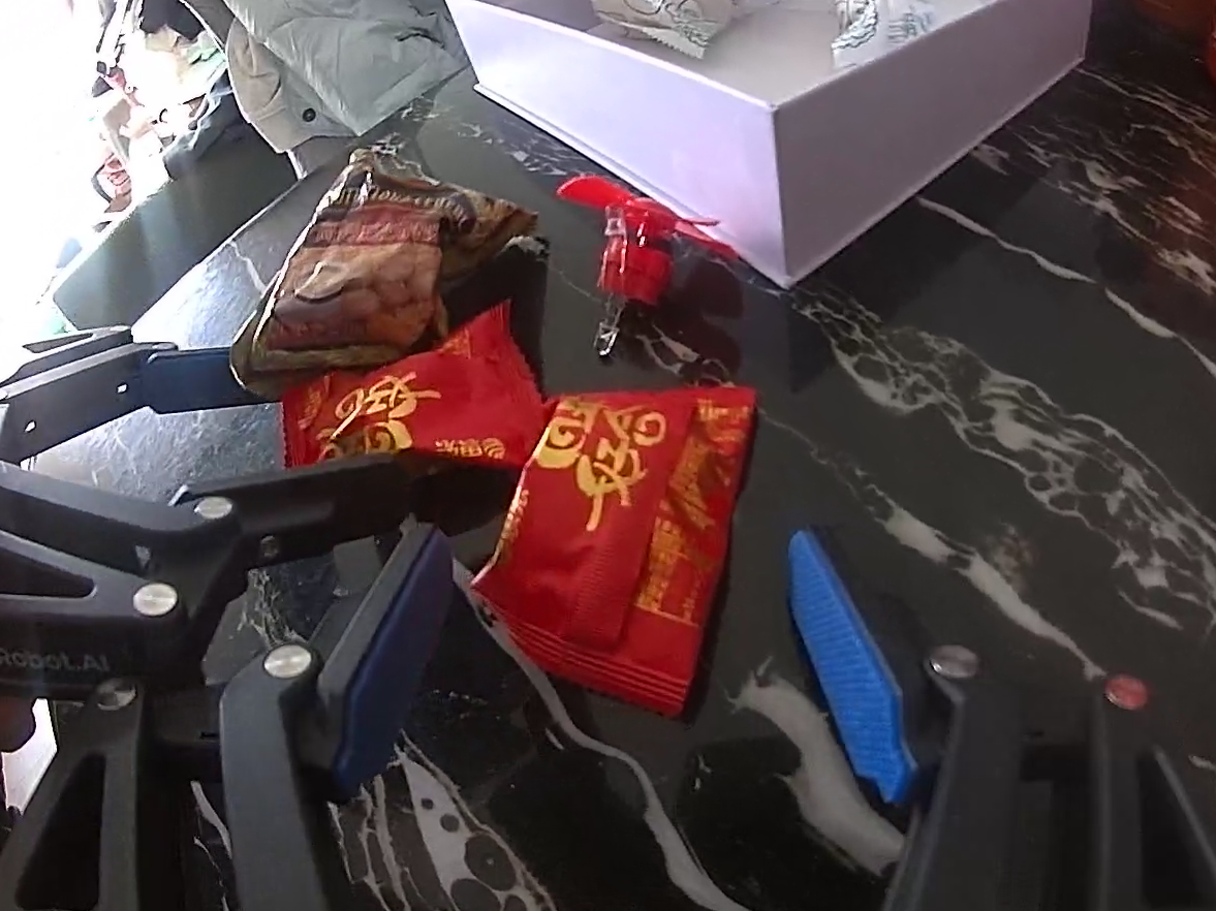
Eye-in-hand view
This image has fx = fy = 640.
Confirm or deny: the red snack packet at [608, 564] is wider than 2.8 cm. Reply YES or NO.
YES

